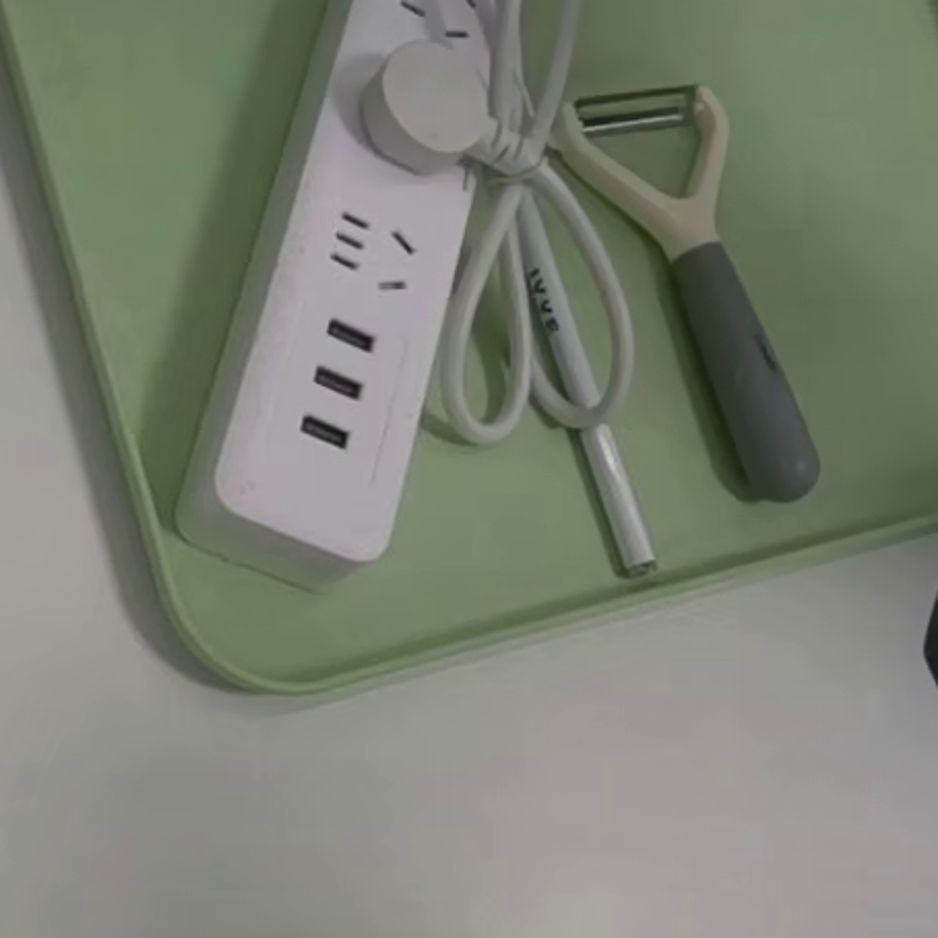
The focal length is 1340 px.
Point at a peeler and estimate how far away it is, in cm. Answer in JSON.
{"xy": [757, 397], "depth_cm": 41.0}
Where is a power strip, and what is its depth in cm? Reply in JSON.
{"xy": [288, 505], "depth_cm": 32.3}
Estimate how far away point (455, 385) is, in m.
0.375
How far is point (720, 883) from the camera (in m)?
0.394
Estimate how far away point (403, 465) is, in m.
0.338
